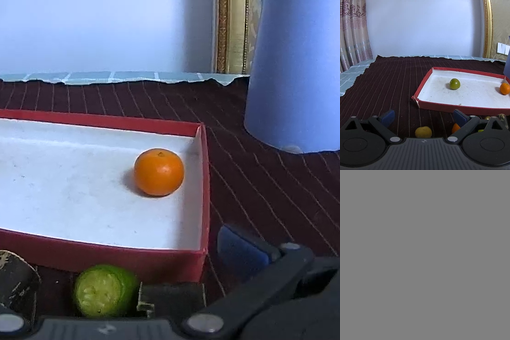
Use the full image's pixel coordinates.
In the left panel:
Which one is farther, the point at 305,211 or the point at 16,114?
the point at 16,114

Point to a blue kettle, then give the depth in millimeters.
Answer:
(314, 53), 338 millimeters

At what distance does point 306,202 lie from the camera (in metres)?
0.293

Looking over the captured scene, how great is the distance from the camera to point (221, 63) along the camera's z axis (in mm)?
777

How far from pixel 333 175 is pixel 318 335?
314mm

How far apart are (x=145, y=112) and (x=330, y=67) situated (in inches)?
10.06

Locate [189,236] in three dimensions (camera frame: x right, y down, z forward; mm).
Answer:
(15, 48, 245)

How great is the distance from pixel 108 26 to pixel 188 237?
0.762m

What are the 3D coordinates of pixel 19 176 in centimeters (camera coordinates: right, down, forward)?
(-14.2, 0.7, 30.1)

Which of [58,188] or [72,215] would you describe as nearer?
[72,215]

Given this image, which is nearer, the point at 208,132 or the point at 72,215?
the point at 72,215

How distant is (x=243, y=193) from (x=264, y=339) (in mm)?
253

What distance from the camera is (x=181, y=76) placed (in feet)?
2.220

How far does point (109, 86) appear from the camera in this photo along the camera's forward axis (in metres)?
0.565

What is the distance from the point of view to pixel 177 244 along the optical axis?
0.240 meters

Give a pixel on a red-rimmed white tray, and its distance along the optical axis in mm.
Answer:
(44, 247), 191 mm

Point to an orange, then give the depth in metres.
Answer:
(158, 172), 0.275 metres

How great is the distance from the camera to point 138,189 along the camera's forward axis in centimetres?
29.7

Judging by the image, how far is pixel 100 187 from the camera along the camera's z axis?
295 mm

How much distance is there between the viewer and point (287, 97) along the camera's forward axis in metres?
0.368
